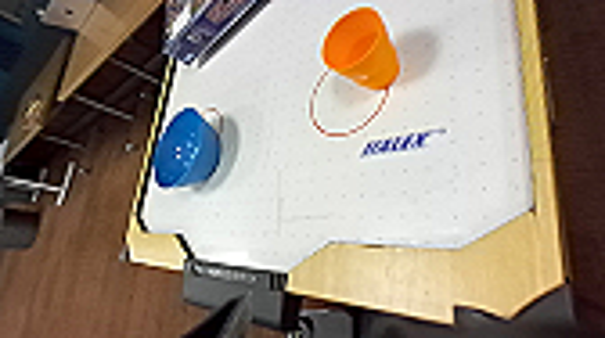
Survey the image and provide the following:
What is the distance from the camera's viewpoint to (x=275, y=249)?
0.46 meters

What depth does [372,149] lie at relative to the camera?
394mm

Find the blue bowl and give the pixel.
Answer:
(189, 149)

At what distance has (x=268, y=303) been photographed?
418mm

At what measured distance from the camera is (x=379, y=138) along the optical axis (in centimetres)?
39.2

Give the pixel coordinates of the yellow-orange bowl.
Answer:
(361,48)

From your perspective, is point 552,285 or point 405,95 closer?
point 552,285

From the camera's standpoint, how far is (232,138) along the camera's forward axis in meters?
0.60

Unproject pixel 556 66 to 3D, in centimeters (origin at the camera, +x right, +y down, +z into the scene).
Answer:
(73.5, -29.7, 94.3)

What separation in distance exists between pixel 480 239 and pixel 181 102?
707 mm

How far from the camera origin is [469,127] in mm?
324

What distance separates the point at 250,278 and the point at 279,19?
1.519ft

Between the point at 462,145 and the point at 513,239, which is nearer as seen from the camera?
the point at 513,239

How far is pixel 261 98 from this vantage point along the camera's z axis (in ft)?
1.89

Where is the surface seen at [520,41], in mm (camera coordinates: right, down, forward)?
(209, -123, 312)

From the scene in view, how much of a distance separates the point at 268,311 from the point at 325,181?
0.18 m

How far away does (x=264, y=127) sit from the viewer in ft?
1.79

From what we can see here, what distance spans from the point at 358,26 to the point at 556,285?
1.046 feet

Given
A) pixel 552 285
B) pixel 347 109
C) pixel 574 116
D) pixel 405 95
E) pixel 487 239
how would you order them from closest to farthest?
pixel 552 285, pixel 487 239, pixel 405 95, pixel 347 109, pixel 574 116
